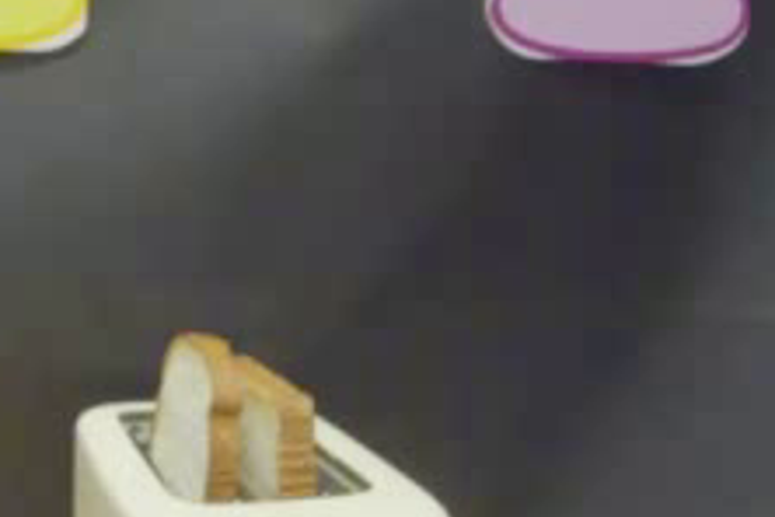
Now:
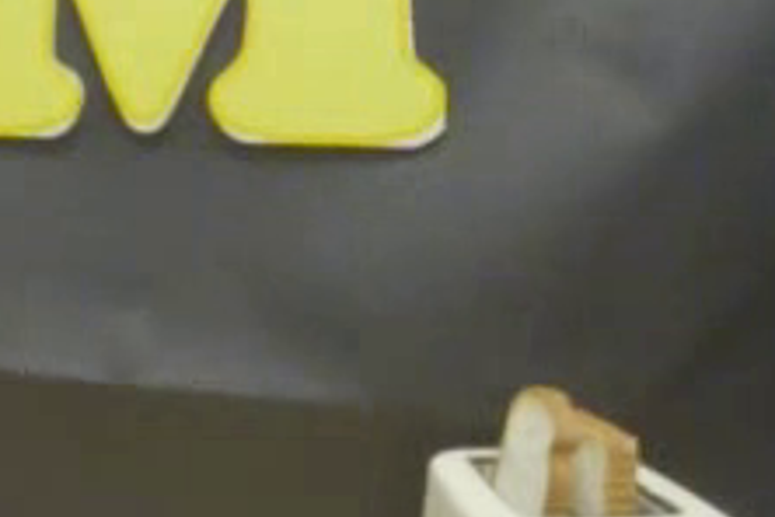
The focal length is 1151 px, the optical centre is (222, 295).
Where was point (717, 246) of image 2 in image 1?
[399, 166]
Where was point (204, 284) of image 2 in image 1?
out of view
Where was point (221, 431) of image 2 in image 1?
out of view
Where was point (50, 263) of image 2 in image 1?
out of view
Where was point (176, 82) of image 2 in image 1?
out of view
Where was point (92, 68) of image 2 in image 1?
out of view
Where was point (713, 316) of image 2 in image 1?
[394, 243]
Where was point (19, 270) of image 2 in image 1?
out of view
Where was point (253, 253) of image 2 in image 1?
out of view
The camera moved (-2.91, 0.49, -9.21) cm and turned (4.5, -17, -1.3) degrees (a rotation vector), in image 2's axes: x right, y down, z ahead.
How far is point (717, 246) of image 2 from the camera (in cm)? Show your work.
In image 1: (399, 166)
Lens distortion: too large to triangulate
Depth ≈ 62.9 cm
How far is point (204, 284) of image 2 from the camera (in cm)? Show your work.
In image 1: out of view, so can't triangulate
Depth ≈ 70.8 cm
